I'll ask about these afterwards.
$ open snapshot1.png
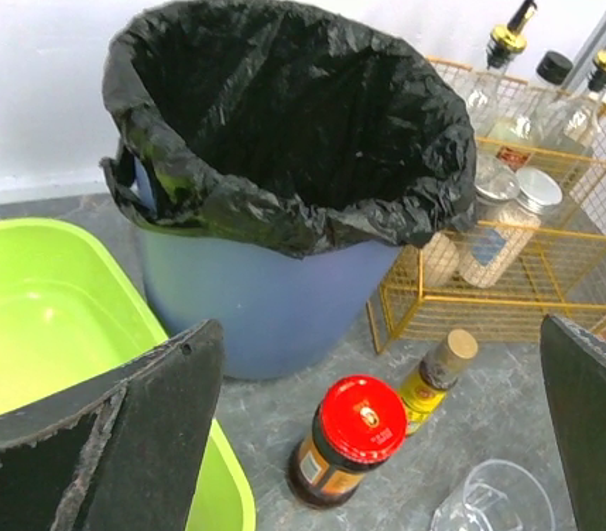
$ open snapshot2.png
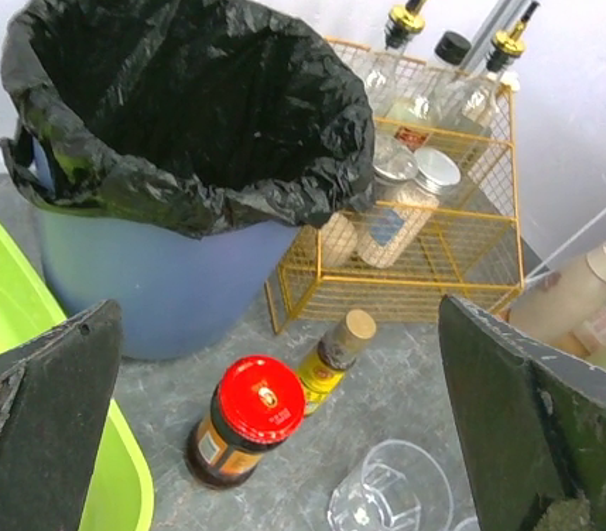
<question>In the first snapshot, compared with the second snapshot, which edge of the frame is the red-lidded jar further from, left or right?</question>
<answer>Left.</answer>
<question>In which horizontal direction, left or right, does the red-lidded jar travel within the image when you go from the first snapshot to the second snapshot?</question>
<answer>Left.</answer>
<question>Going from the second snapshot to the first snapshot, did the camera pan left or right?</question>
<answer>Left.</answer>
